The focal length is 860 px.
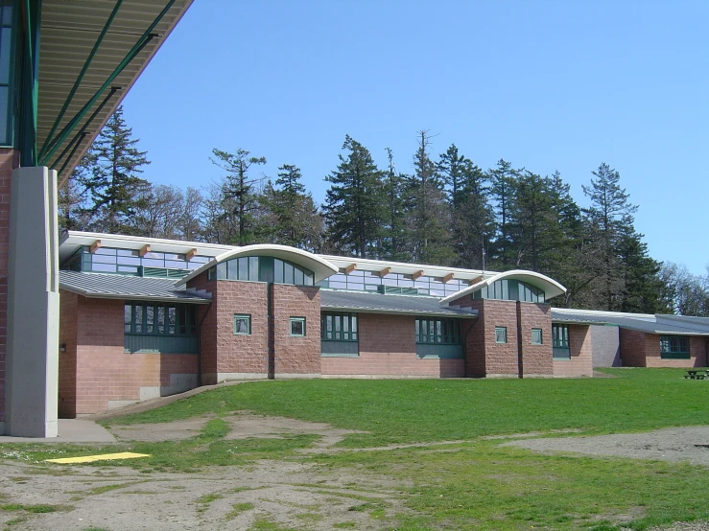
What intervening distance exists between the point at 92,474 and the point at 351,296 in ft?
99.1

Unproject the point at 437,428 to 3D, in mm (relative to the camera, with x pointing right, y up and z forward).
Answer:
(2157, -4277, 22438)

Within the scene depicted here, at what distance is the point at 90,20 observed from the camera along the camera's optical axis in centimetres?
1922

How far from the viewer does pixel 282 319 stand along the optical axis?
34531mm

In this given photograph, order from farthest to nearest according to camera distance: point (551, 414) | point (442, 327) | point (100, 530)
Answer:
point (442, 327), point (551, 414), point (100, 530)

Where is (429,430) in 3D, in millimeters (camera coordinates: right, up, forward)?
(1920, -4246, 22016)

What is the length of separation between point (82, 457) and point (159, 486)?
3.92 meters

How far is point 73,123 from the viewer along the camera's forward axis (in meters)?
19.3

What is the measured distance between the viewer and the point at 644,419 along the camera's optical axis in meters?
24.6

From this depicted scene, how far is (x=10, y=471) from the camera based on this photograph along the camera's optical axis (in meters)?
12.3

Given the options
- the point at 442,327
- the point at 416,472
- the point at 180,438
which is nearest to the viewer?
the point at 416,472

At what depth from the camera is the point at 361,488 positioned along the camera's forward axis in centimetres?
1230

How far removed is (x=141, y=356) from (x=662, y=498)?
79.3 feet

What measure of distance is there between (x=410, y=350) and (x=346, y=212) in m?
36.8

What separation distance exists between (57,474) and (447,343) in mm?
31196

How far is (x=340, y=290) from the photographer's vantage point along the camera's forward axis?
4591 cm

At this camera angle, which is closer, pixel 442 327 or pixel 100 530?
pixel 100 530

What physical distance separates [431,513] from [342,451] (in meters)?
7.52

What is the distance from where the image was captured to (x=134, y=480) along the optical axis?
12.3 metres

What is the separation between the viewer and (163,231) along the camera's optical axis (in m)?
69.0

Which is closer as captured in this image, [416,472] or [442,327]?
[416,472]

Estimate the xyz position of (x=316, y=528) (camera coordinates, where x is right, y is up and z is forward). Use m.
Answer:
(-0.42, -2.87, 9.36)

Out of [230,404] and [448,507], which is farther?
[230,404]
